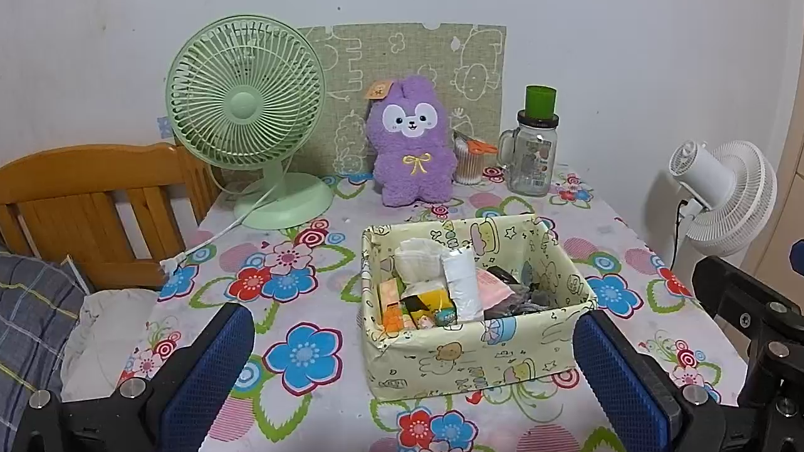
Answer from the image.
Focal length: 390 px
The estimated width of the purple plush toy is 4.8 inches.
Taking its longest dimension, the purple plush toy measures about 8.2 inches.
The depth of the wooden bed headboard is 25.9 inches.
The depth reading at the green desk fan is 16.7 inches.
